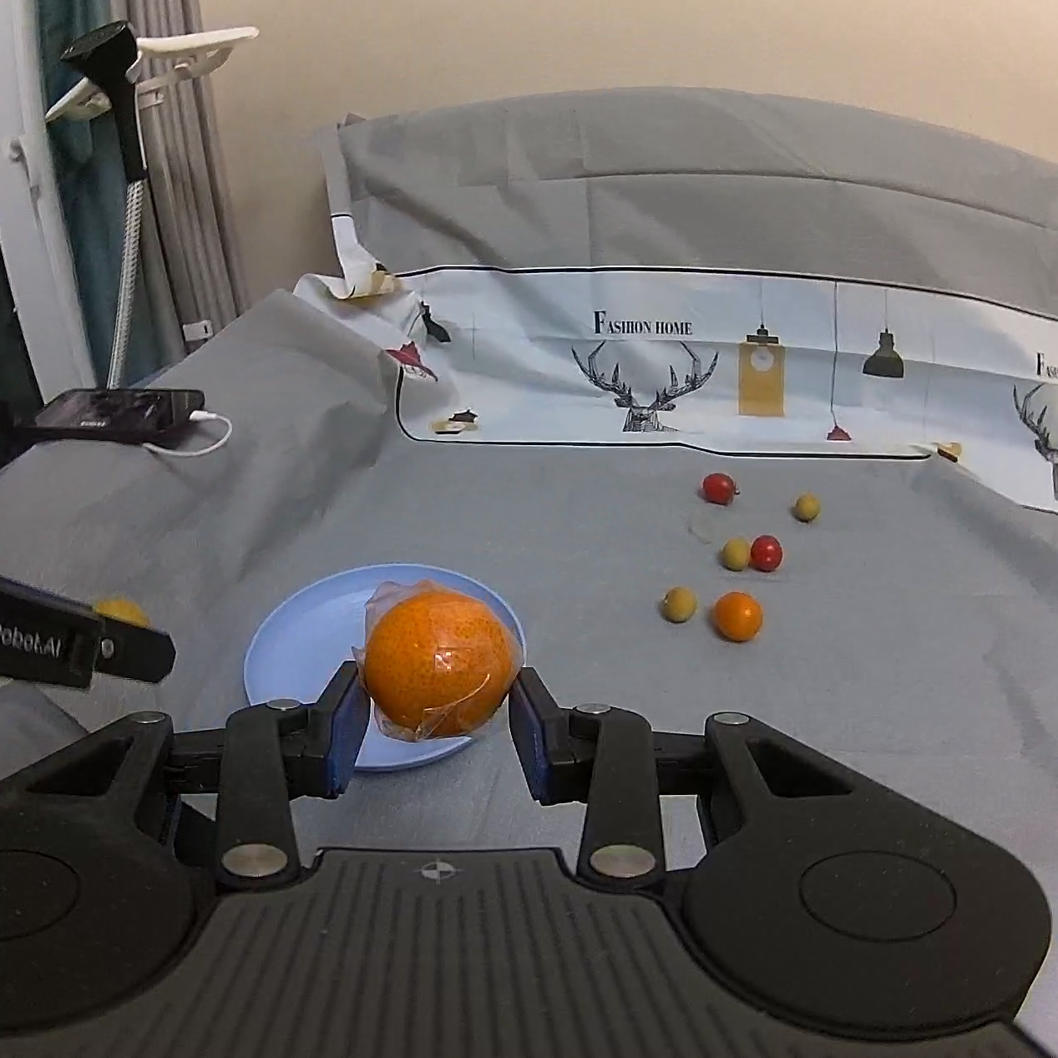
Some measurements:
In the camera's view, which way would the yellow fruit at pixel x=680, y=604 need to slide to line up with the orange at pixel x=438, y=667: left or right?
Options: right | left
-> left
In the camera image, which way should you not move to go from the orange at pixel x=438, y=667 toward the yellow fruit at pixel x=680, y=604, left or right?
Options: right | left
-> left
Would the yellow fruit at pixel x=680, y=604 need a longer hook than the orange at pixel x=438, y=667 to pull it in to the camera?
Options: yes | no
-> yes
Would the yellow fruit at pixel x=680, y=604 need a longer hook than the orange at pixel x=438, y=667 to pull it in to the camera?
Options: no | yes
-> yes
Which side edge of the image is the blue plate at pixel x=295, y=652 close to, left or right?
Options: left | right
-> left
